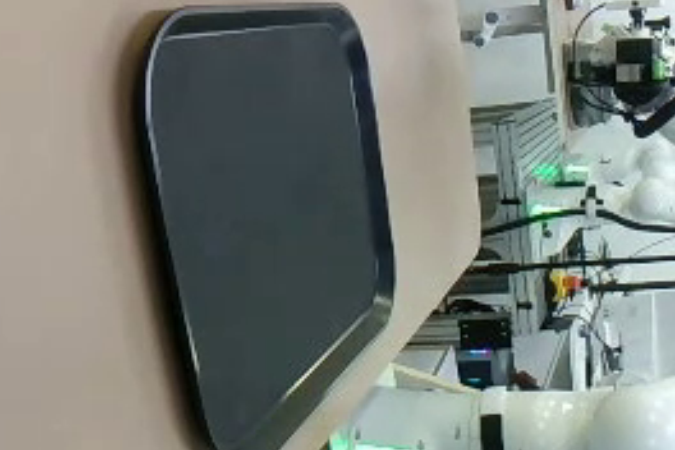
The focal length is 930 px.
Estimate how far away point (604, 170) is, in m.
2.758
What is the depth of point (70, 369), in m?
0.384
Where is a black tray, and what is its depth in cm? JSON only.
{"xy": [254, 98], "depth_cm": 56.7}
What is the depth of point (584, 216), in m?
2.453
